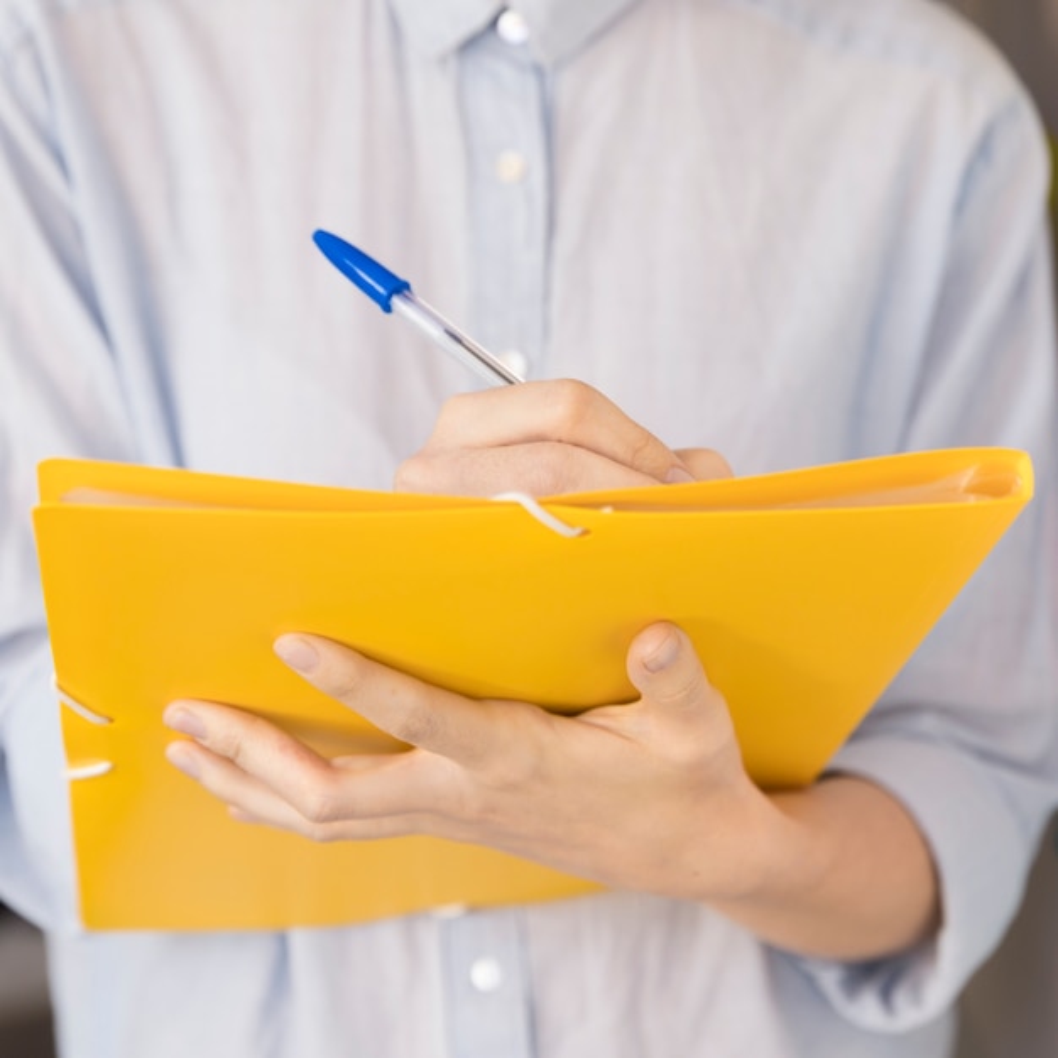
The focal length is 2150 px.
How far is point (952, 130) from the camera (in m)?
0.861
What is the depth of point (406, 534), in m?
0.591
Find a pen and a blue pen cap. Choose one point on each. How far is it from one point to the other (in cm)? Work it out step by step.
Pen: pixel (411, 308), depth ≈ 65.6 cm
Blue pen cap: pixel (362, 269), depth ≈ 66.0 cm
Difference across the image ≈ 2.0 cm
Depth difference = 66.0 - 65.6 = 0.4 cm
Total distance = √(difference across the image² + depth difference²) = √(2.0² + 0.4²) = 2.0 cm
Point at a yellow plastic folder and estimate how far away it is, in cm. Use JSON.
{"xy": [467, 632], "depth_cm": 63.1}
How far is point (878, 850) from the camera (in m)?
0.801
